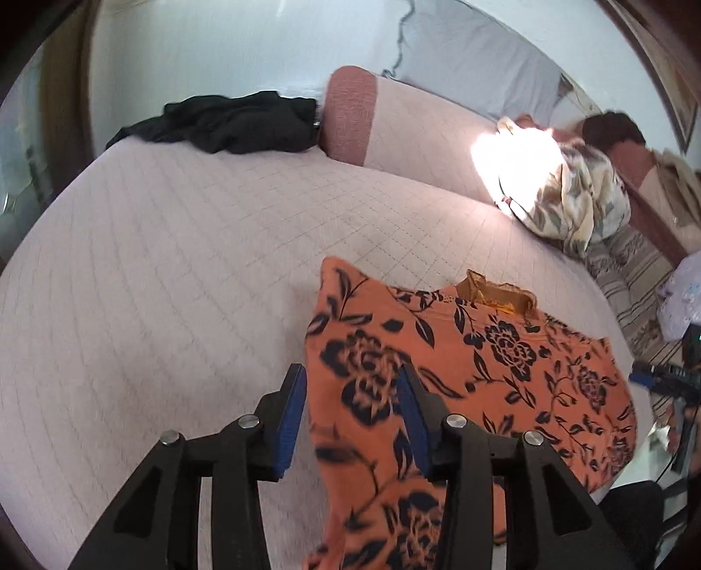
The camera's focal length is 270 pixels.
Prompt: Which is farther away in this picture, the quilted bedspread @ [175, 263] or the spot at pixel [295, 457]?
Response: Looks like the quilted bedspread @ [175, 263].

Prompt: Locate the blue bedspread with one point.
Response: I can't tell, because I don't see any blue bedspread.

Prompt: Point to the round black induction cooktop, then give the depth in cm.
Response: I don't see a round black induction cooktop.

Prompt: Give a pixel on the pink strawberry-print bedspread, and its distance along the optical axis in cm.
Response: This photo doesn't show any pink strawberry-print bedspread.

